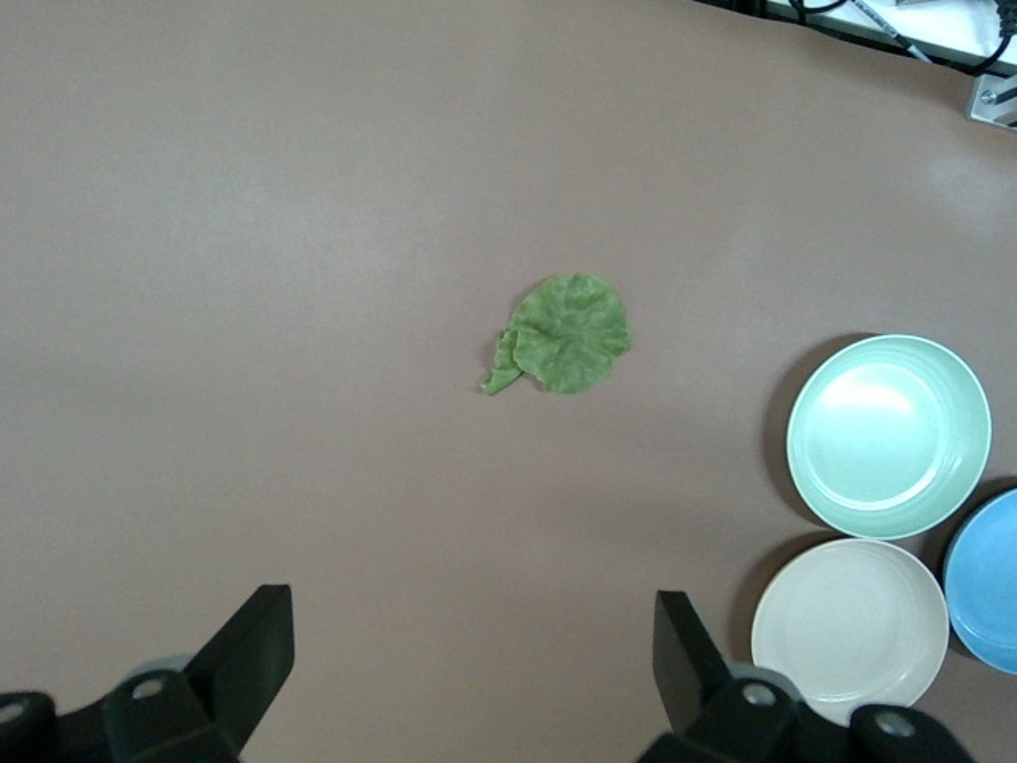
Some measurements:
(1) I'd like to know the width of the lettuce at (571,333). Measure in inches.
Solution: around 4.9in
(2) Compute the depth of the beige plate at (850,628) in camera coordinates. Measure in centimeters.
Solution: around 61.7cm
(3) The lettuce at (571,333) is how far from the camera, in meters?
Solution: around 0.581m
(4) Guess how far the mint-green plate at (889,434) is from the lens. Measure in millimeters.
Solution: around 599mm
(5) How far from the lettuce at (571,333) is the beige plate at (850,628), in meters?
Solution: around 0.413m
